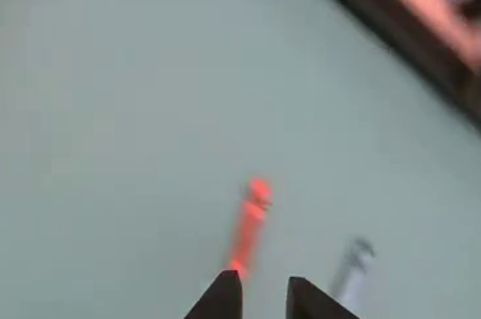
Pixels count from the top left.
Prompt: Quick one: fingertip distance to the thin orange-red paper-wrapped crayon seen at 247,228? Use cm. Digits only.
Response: 12.6

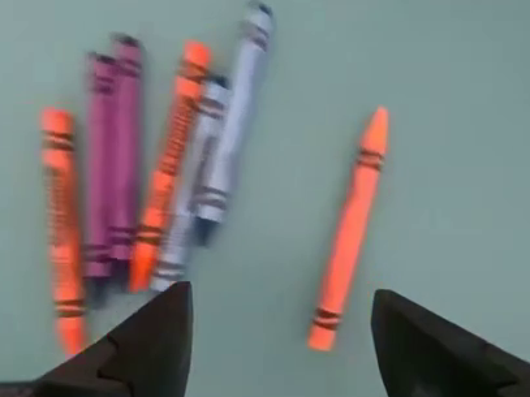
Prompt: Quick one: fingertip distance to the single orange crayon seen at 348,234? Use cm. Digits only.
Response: 3.8

